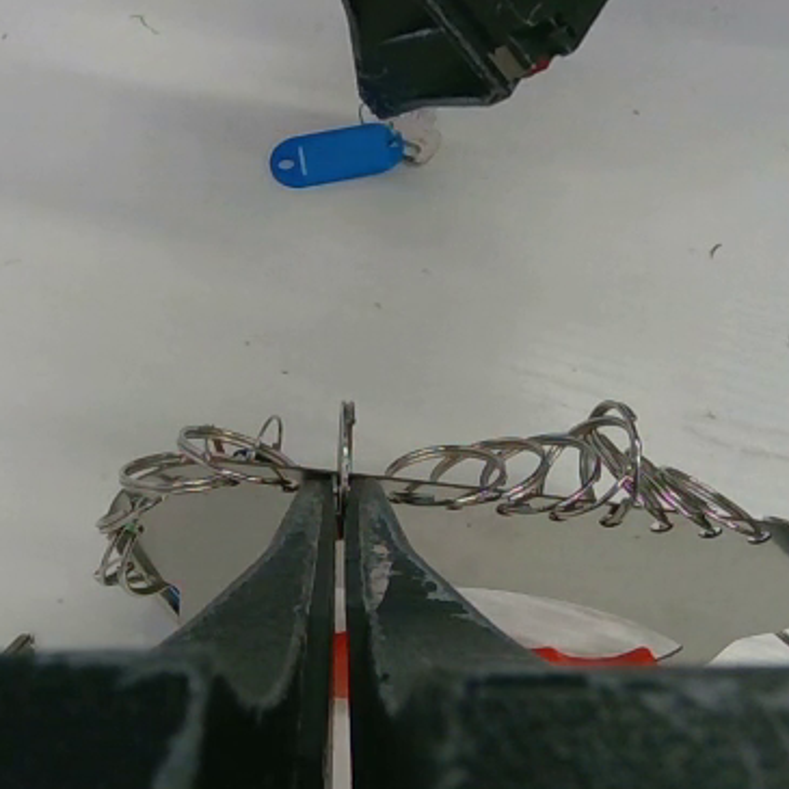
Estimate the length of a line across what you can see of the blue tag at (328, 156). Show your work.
Actual span ≈ 4.8 cm
Endpoints: (270, 168), (404, 142)
Span in pixels = sqrt((404 - 270)^2 + (168 - 142)^2) = 136 px
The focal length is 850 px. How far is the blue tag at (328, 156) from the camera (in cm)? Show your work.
Depth = focal length * actual span / span in pixels = 850 * 4.8 / 136 = 30.0 cm
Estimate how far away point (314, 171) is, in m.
0.297
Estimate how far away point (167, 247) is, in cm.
28.8
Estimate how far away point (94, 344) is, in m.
0.269
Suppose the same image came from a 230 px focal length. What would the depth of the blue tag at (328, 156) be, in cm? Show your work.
Depth = focal length * actual span / span in pixels = 230 * 4.8 / 136 = 8.1 cm
